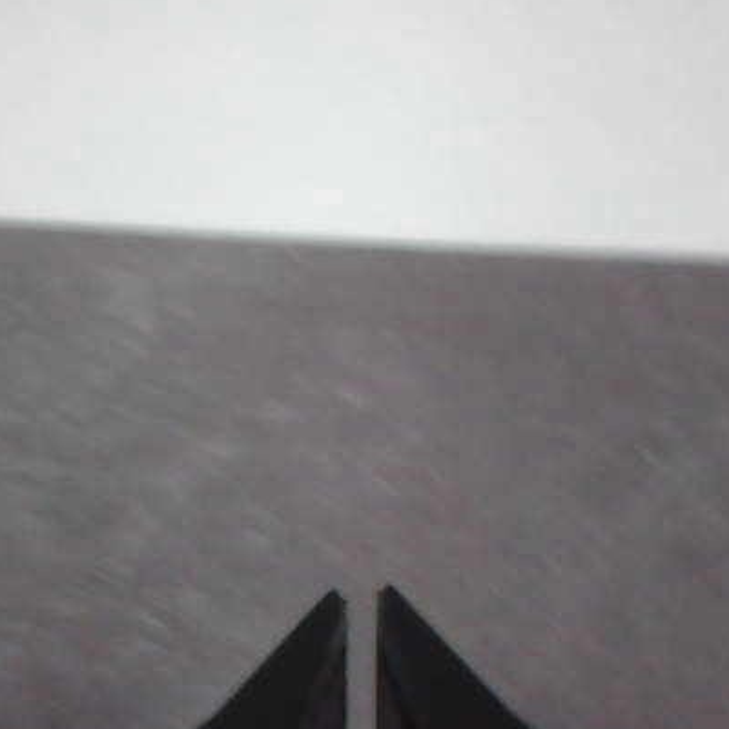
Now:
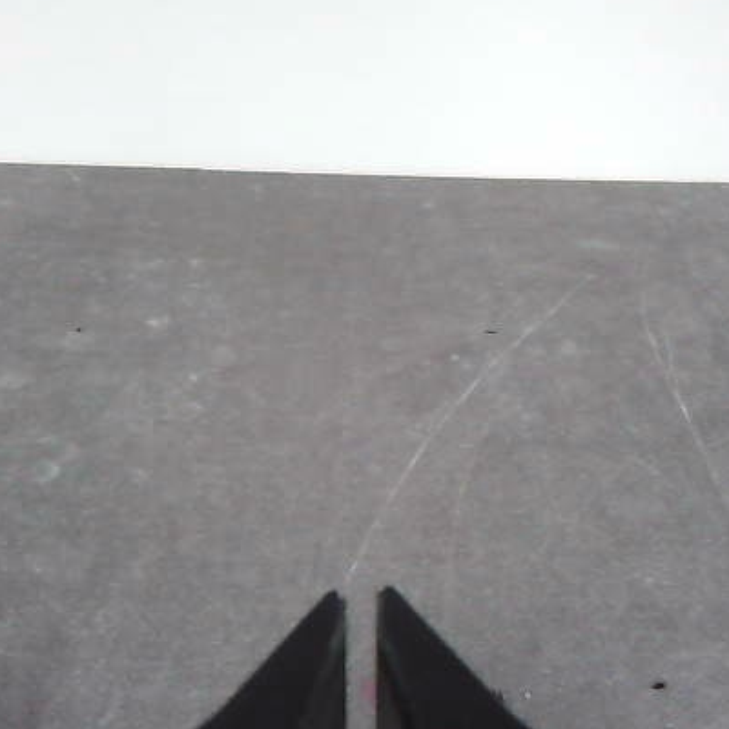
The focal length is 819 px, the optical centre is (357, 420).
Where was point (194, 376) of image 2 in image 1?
[382, 451]
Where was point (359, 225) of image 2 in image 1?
[552, 305]
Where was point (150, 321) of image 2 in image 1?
[347, 395]
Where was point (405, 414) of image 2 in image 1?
[582, 506]
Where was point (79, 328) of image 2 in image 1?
[284, 399]
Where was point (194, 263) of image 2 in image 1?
[390, 339]
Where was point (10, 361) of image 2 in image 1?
[224, 426]
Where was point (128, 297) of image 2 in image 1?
[329, 371]
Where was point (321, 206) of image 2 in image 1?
[516, 286]
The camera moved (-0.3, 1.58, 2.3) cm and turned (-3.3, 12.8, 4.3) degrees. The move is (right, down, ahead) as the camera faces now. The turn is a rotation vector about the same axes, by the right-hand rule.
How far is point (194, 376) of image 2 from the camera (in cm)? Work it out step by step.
Match in image 1: (382, 451)
Lens distortion: small
With the camera's turn undone = (382, 451) rotated by (3.3, -12.8, -4.3) degrees = (198, 409)
Shift in y = 409 − 376 = 33 px
Pixels from centre = 409 − 420 = -11 px
Depth = (focal length × move down − pixels from centre × move ahead) ÷ shift = (819 × 1.58 − (-11) × 2.3) ÷ 33 = (1294.02 − (-25.3)) ÷ 33 = 1319.32 ÷ 33 = 40.0 cm
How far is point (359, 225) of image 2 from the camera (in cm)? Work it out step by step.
Match in image 1: (552, 305)
Lens distortion: small
With the camera's turn undone = (552, 305) rotated by (3.3, -12.8, -4.3) degrees = (356, 253)
Shift in y = 253 − 225 = 28 px
Pixels from centre = 253 − 420 = -167 px
Depth = (focal length × move down − pixels from centre × move ahead) ÷ shift = (819 × 1.58 − (-167) × 2.3) ÷ 28 = (1294.02 − (-384.1)) ÷ 28 = 1678.12 ÷ 28 = 59.9 cm
